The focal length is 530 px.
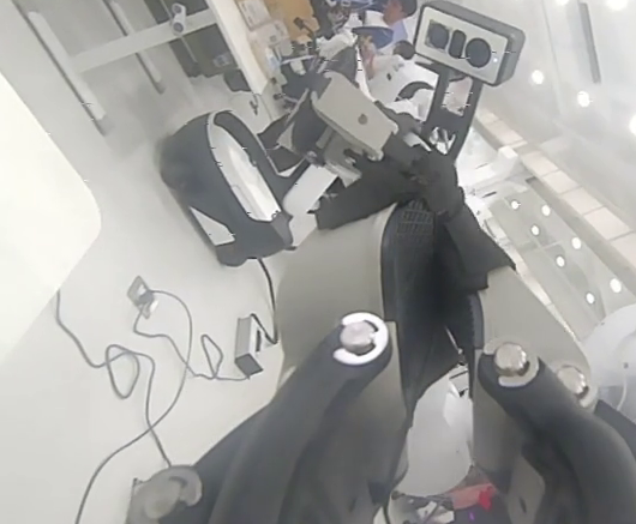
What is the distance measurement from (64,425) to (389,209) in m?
1.592

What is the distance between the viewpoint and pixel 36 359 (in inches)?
61.20

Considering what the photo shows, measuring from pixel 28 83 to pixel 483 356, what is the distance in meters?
2.160

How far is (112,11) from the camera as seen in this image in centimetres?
269.8

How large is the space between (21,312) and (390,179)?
497 millimetres

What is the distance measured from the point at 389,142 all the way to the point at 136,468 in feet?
5.356

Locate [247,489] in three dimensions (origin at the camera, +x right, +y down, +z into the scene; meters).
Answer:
(-0.007, 0.029, 0.076)

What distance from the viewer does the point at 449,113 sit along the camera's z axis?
0.363 metres

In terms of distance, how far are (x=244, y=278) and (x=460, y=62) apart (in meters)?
2.655

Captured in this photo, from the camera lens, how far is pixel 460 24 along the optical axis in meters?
0.314

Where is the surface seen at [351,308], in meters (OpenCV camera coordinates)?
(0.008, 0.009, 0.110)

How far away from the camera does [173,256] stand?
237.6cm

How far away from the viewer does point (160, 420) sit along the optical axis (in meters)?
1.883

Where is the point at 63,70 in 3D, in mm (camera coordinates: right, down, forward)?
(-852, -702, 2146)

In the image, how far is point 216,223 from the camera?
267.4cm

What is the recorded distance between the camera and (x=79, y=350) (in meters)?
1.695

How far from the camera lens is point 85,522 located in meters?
1.482
